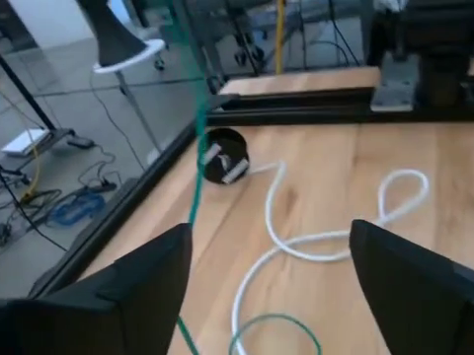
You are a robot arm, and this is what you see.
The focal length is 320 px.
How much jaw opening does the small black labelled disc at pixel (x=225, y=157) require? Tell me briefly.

2.3 inches or so.

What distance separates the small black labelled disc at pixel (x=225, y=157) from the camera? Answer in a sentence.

The camera is 15.9 inches from the small black labelled disc at pixel (x=225, y=157).

